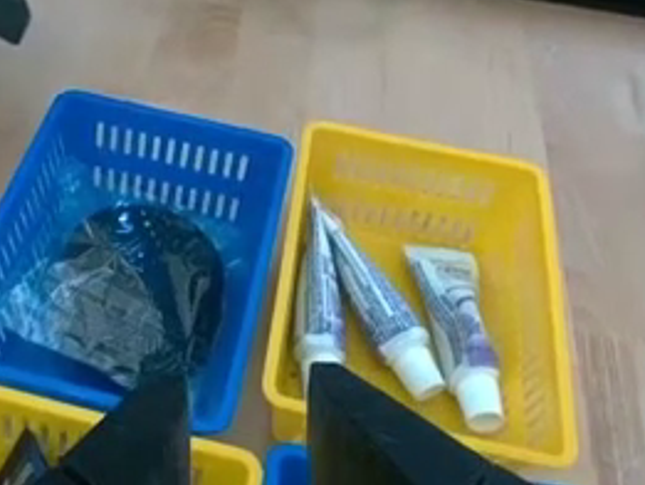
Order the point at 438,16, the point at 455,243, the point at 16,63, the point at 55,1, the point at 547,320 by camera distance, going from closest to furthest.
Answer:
the point at 547,320, the point at 455,243, the point at 16,63, the point at 55,1, the point at 438,16

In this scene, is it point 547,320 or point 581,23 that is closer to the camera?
point 547,320

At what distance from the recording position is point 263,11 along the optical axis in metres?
0.524

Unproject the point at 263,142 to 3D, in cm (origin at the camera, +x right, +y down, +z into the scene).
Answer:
(-2.8, -4.6, 37.2)

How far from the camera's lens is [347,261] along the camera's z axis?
14.51 inches

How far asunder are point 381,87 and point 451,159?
0.125m

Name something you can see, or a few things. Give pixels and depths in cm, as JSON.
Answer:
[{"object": "yellow tray", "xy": [497, 196], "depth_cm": 39.5}]

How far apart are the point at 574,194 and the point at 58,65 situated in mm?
300

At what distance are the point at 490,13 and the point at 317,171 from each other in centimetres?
24.6

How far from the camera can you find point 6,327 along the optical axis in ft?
1.049

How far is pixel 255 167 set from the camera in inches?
14.99

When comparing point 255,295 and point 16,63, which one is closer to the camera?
point 255,295

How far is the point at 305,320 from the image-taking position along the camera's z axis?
1.140 feet

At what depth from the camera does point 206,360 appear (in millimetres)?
343

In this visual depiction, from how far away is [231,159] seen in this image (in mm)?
379

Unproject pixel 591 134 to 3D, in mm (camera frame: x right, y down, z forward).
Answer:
(153, -63, 505)

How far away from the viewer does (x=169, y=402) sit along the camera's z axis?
0.091m

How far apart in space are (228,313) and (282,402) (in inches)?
3.15
